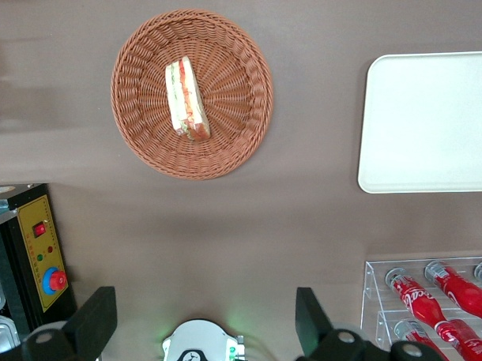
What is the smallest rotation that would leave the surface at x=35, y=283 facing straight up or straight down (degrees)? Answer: 88 deg
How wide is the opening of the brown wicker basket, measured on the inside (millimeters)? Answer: 272 mm
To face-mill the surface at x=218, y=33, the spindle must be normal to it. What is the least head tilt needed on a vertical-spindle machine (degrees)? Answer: 61 deg
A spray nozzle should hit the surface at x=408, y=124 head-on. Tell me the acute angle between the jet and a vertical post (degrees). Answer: 0 deg
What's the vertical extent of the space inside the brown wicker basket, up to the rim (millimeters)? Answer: 49 mm
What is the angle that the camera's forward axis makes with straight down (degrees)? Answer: 14 deg
